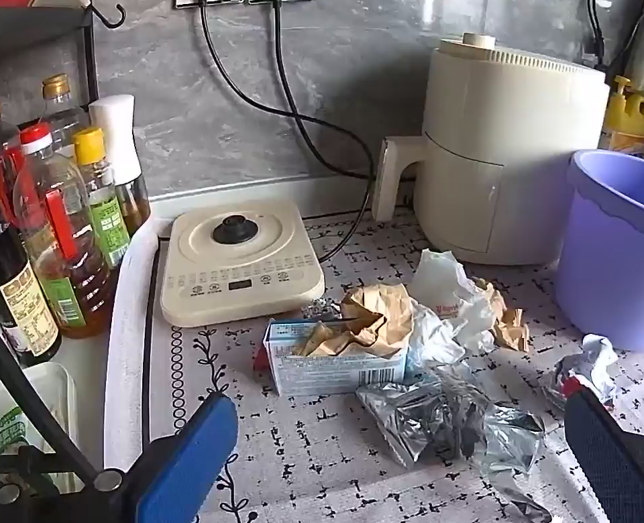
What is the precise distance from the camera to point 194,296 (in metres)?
0.400

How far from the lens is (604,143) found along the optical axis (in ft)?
2.001

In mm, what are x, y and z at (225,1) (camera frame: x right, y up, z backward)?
(-132, 316, -427)

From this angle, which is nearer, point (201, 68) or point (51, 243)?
point (51, 243)

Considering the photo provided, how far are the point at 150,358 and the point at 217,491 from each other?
158mm

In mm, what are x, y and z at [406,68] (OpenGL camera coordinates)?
(110, 278, -535)

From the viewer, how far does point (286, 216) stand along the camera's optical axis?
1.754 feet

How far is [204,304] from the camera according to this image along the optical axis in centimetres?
38.9

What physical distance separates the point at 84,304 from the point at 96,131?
0.580ft

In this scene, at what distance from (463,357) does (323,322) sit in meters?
0.144

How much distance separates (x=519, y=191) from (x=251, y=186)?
355 millimetres

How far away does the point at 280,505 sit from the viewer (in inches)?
9.72

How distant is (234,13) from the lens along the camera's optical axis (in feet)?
1.458

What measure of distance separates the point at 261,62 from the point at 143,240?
268mm

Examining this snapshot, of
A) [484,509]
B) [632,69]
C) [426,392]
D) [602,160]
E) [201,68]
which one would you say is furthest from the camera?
[632,69]

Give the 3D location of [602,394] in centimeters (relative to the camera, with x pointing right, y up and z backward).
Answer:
(22.1, -10.7, -26.2)

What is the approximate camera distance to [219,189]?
0.565 m

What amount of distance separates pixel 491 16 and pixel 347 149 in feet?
1.003

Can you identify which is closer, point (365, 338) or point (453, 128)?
point (365, 338)

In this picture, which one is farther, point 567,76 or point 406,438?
point 567,76

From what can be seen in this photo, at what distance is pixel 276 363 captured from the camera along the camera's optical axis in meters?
0.306

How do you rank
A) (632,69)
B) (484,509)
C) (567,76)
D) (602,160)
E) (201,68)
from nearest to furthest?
(484,509), (567,76), (602,160), (201,68), (632,69)

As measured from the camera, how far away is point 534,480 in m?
0.242
